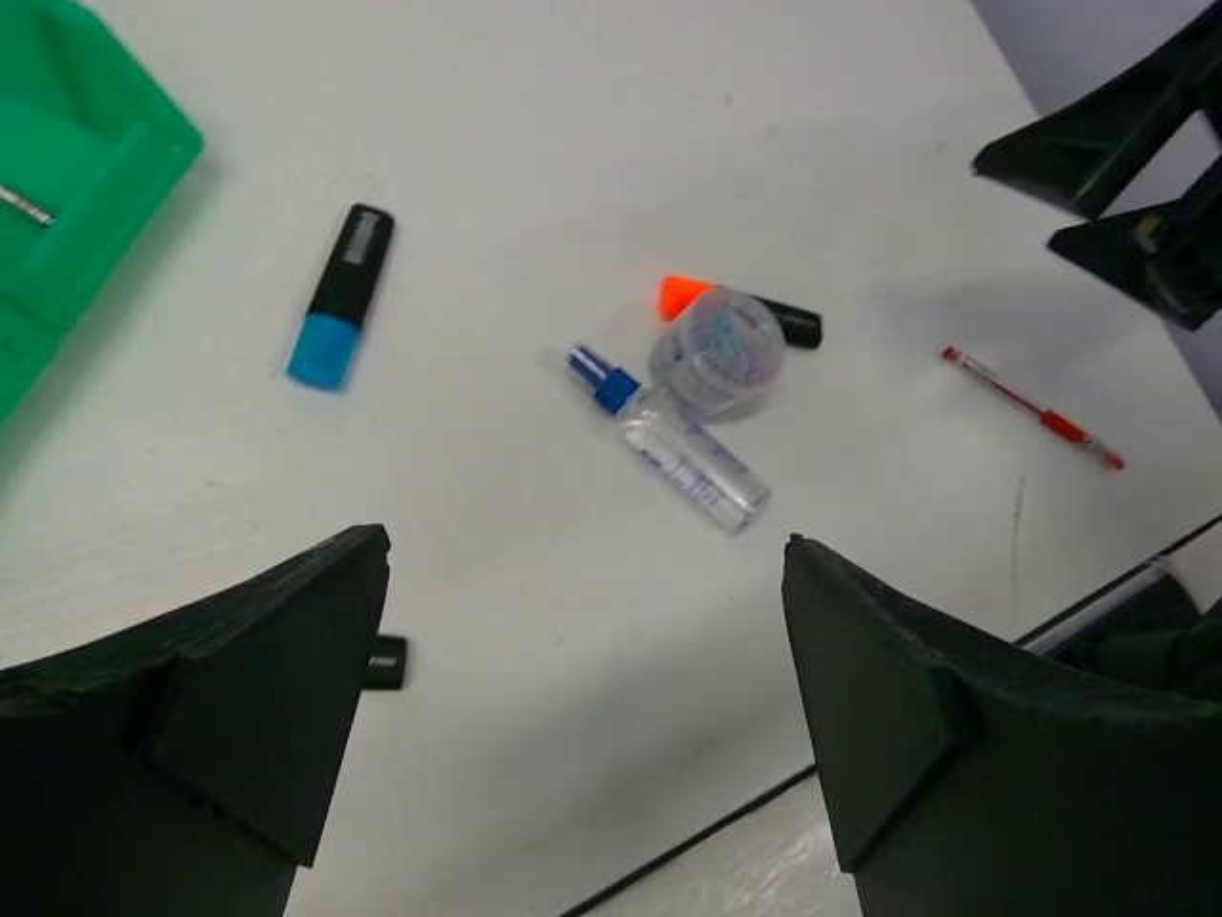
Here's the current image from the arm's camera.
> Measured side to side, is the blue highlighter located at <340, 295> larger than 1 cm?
yes
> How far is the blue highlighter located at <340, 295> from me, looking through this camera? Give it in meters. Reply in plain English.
Along the camera's viewing axis, the blue highlighter located at <340, 295> is 0.372 m out.
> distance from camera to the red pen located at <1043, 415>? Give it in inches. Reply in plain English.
In camera coordinates, the red pen located at <1043, 415> has a depth of 20.0 in.
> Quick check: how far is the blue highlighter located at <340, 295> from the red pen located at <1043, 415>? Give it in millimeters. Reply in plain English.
The distance from the blue highlighter located at <340, 295> to the red pen located at <1043, 415> is 453 mm.
